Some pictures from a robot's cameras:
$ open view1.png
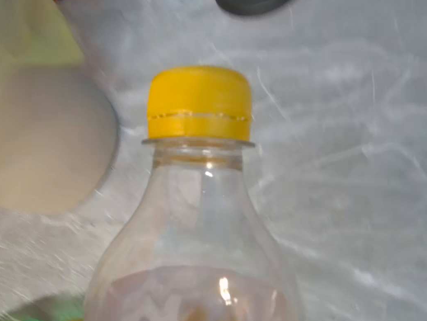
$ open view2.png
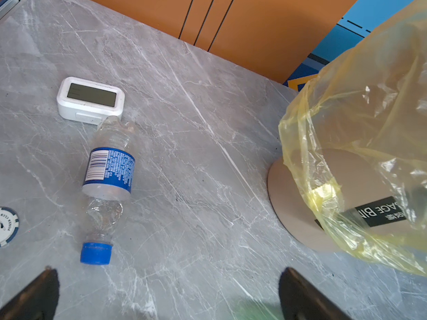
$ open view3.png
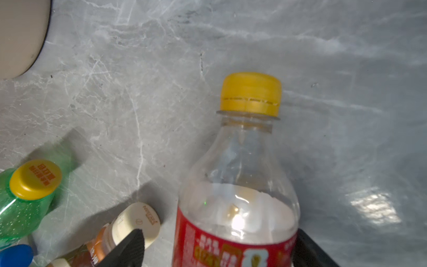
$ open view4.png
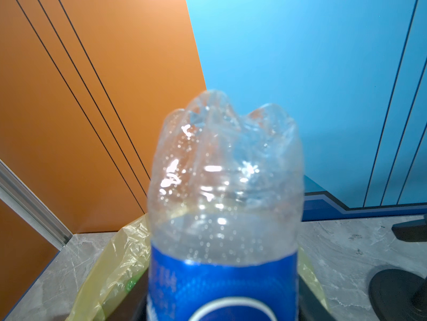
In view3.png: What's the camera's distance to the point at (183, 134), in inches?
5.5
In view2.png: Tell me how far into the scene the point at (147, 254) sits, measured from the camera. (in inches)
10.7
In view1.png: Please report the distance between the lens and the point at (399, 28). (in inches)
11.0
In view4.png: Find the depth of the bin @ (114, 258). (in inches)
7.8
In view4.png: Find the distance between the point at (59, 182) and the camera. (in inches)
20.9
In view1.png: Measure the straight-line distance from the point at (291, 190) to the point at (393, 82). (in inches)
5.0
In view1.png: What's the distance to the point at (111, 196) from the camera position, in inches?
11.9
